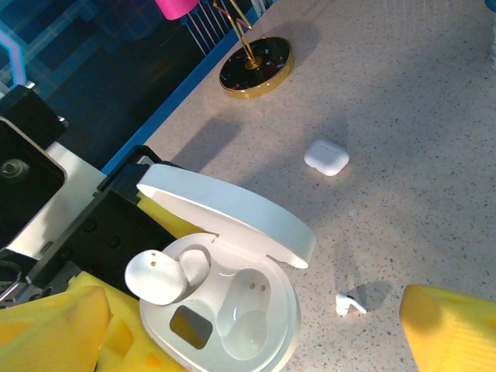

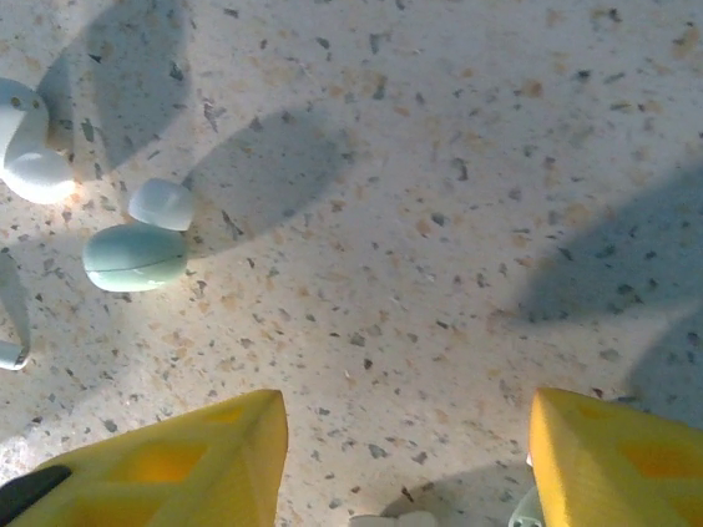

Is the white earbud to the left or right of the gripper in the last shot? left
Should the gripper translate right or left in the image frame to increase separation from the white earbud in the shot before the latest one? left
